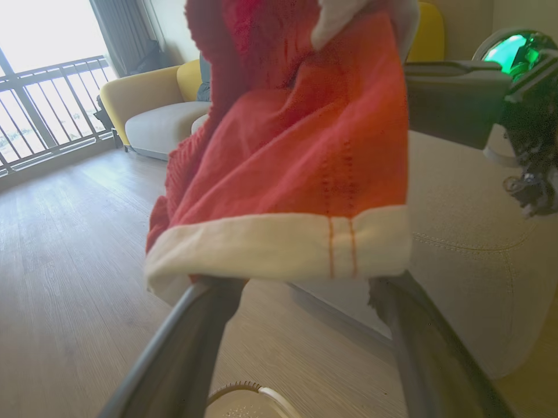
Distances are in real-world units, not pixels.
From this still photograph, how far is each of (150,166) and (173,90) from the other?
775 mm

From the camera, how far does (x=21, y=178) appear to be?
2798 millimetres

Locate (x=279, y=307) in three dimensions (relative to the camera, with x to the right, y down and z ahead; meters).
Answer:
(0.003, 0.262, 0.770)

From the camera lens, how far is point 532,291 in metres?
0.320

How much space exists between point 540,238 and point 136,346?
2.960ft

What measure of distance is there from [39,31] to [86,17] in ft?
1.451

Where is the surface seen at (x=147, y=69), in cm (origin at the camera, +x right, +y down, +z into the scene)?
(-134.2, -143.8, 302.0)

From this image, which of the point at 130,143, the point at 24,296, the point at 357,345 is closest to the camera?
the point at 357,345

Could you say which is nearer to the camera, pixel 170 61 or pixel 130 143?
pixel 130 143

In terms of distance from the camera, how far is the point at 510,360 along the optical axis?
14.32 inches

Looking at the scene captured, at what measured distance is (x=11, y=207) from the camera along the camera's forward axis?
7.214 ft

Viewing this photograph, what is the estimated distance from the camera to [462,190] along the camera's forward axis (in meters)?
0.390

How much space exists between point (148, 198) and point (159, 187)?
0.141 meters

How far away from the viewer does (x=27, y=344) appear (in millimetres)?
903

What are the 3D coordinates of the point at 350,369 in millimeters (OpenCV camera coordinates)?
(146, 333, 580)

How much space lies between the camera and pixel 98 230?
4.819 ft

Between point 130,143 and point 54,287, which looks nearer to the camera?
point 54,287

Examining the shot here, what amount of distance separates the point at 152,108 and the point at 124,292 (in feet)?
6.389

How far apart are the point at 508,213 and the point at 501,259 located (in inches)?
2.78

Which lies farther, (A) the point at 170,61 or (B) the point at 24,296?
(A) the point at 170,61

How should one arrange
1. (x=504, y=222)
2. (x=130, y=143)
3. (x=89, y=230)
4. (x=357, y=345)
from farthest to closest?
(x=130, y=143) > (x=89, y=230) > (x=357, y=345) > (x=504, y=222)

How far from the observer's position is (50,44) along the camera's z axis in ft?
9.336

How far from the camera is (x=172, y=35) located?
9.328 ft
